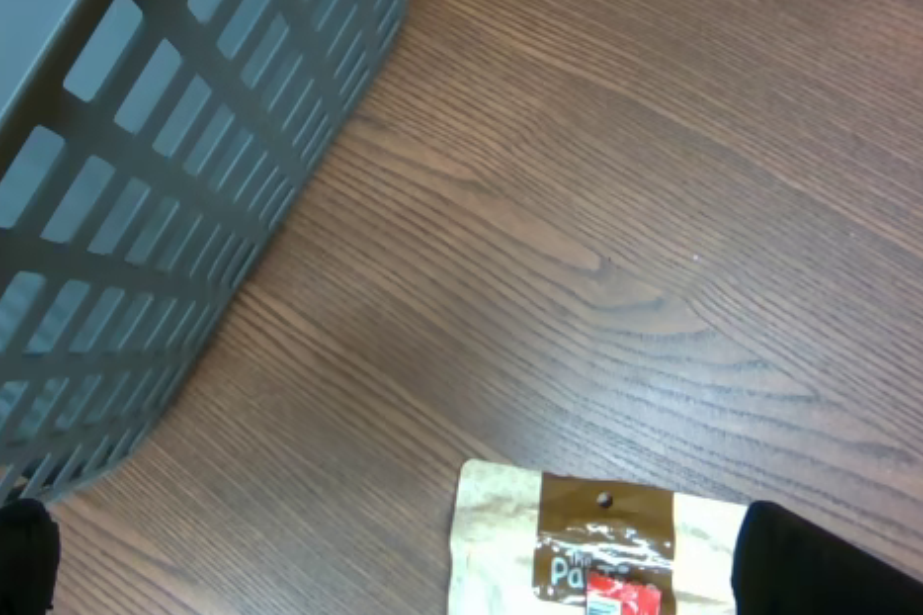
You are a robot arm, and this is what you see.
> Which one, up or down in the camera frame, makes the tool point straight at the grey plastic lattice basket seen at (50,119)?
up
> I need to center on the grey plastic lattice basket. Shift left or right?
left
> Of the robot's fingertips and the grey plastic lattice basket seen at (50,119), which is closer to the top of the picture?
the grey plastic lattice basket seen at (50,119)
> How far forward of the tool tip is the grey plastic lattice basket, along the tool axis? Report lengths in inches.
3.0
